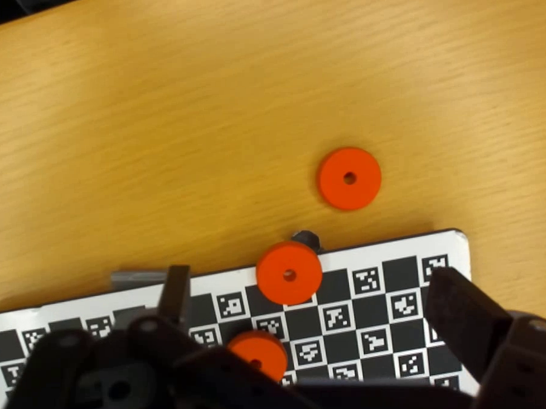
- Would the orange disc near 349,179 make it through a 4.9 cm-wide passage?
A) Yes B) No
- A)
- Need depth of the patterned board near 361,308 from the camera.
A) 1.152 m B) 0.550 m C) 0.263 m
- C)
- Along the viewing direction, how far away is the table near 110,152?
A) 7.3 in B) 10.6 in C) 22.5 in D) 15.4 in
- B)
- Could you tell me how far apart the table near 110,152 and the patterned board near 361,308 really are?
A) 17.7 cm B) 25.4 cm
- A)
